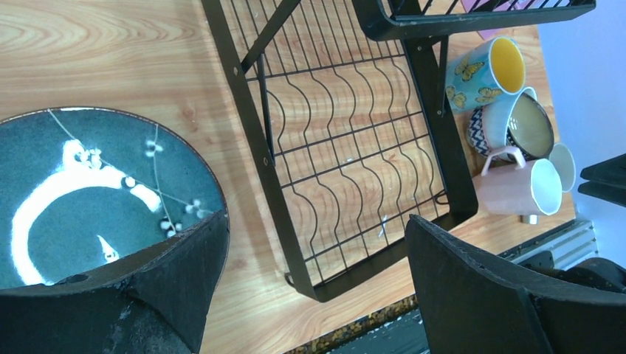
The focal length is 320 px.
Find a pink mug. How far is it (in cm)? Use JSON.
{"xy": [518, 188], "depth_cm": 46.4}
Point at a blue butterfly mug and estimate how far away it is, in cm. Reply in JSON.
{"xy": [486, 74], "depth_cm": 43.2}
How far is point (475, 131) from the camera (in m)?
0.52
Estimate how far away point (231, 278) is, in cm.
35.1
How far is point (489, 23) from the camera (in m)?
0.21
